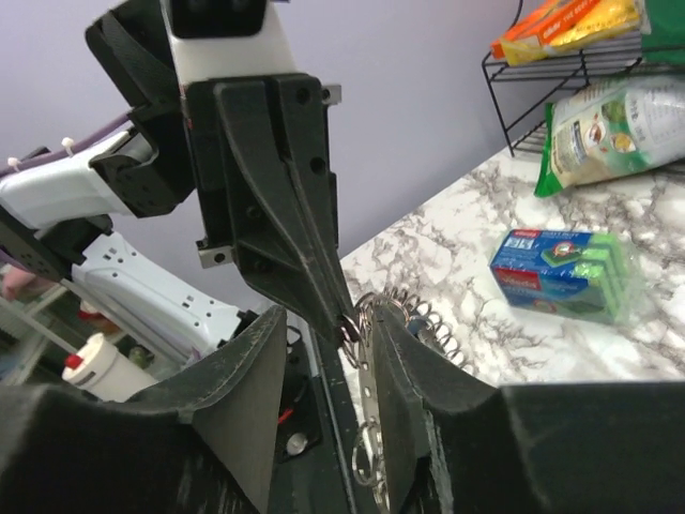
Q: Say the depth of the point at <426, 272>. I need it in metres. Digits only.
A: 0.644
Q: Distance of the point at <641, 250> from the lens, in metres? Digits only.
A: 0.464
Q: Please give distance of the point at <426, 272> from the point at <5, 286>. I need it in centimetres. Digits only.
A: 226.4
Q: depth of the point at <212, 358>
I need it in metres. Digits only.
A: 0.096
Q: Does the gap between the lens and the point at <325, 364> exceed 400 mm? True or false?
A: true
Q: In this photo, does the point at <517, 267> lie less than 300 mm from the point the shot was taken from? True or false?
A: false
